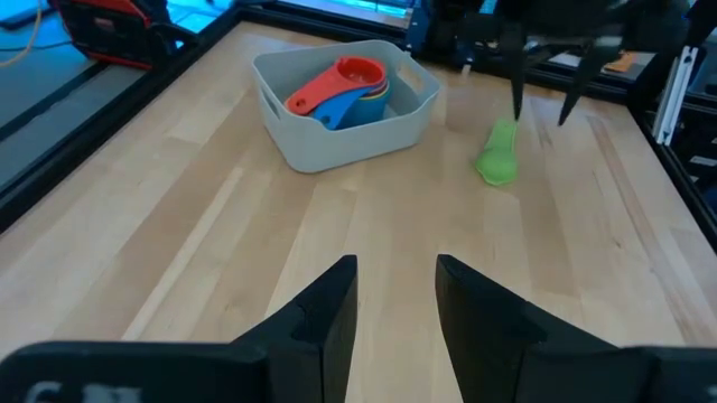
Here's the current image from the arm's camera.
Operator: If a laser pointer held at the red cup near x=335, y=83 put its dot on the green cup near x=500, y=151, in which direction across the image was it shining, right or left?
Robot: Right
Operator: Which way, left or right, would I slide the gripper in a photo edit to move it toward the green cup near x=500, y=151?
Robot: Right
